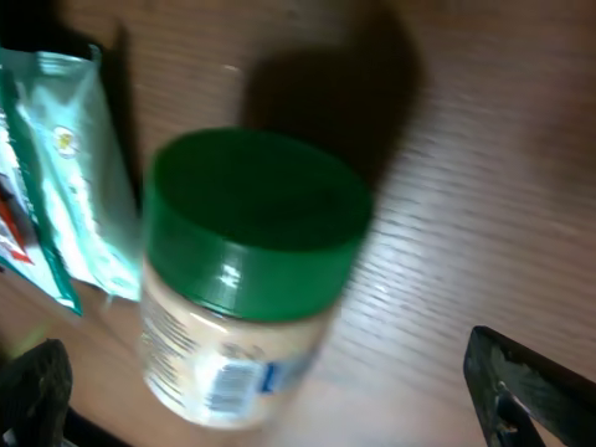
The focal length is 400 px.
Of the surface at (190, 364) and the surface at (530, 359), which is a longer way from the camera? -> surface at (190, 364)
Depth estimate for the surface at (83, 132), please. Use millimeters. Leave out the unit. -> 149
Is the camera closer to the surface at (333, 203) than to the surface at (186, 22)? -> yes
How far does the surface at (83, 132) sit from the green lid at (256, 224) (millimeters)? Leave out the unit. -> 95
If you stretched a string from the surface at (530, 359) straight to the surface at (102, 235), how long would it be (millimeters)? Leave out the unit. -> 160
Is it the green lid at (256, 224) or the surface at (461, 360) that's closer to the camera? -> green lid at (256, 224)
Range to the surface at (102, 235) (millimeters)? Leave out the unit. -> 171
